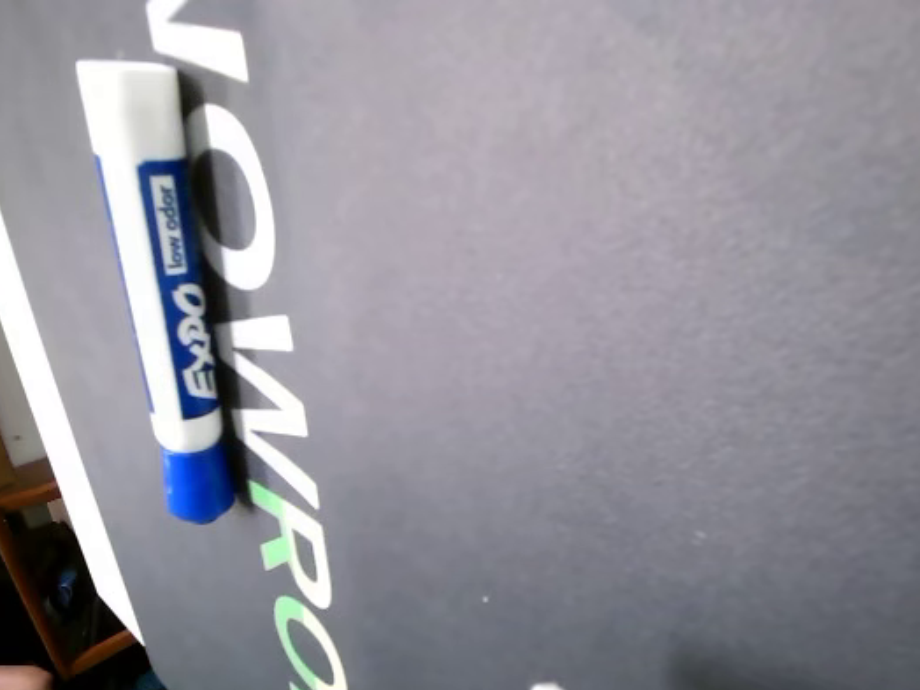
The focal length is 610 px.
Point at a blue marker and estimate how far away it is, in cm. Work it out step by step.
Position in the image: (164, 290)
Opposite edges: (126, 62), (192, 521)
Size in the image = sqrt((192 - 126)^2 + (521 - 62)^2) = 464 px
True size: about 11.5 cm
Depth = focal length * true size / size in the image = 610 * 11.5 / 464 = 15.1 cm
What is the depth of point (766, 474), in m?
0.075
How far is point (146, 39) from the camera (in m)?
0.135
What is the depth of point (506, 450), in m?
0.104
